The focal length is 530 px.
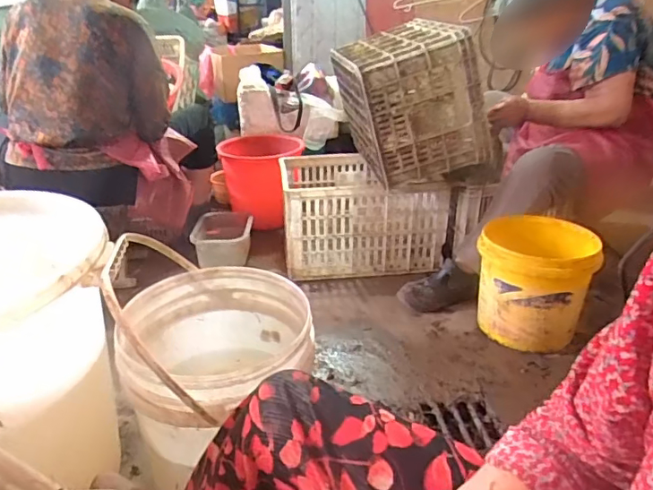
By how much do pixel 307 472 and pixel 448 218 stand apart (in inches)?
49.77

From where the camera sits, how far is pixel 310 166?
1886 mm

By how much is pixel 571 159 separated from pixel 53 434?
1456 mm

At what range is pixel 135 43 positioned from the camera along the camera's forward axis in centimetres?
141.5

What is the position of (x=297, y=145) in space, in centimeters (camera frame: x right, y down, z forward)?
(-11.4, -39.0, 205.7)

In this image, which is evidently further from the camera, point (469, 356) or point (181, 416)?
point (469, 356)

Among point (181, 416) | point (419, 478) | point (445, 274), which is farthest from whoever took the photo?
point (445, 274)

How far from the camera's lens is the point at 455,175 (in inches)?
58.41

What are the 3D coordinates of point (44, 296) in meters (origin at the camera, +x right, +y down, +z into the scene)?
(-0.358, 0.065, 0.649)

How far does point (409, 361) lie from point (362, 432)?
31.32 inches

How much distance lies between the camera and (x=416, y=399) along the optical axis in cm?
118.8

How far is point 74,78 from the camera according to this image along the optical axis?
4.570 ft

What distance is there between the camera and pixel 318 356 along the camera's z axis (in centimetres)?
131.4

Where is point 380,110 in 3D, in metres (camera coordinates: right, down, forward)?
(0.136, -0.344, 1.351)

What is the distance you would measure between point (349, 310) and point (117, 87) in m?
0.911

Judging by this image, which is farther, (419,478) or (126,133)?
(126,133)

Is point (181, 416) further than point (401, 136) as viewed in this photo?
No

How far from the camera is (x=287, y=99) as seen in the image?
7.079 feet

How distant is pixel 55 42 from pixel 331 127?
3.525 ft

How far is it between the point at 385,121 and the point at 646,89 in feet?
2.251

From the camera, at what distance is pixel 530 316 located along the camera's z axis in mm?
1281

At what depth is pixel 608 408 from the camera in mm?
304

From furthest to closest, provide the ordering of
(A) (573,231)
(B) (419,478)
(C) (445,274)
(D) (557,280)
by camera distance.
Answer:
(C) (445,274) > (A) (573,231) > (D) (557,280) > (B) (419,478)
